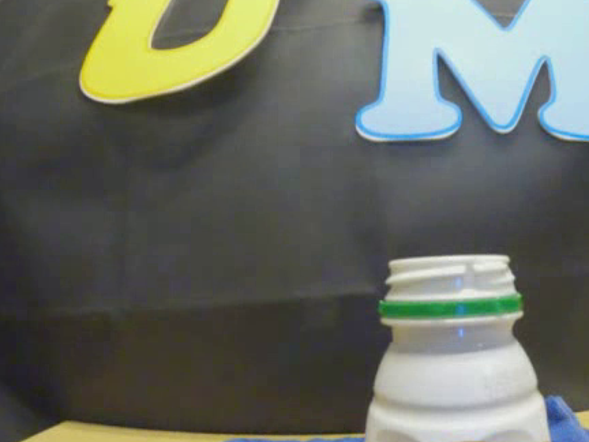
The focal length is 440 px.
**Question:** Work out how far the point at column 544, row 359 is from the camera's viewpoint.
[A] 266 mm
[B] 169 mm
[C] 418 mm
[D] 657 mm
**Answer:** C

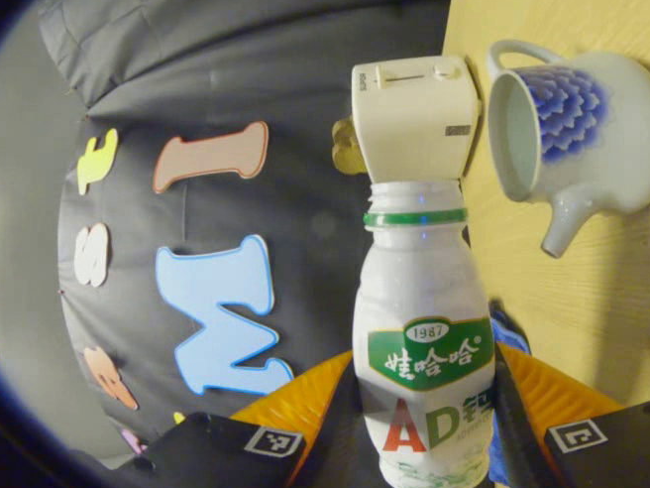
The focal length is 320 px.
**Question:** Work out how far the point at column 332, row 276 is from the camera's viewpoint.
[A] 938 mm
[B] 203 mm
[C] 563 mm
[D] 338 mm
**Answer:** C

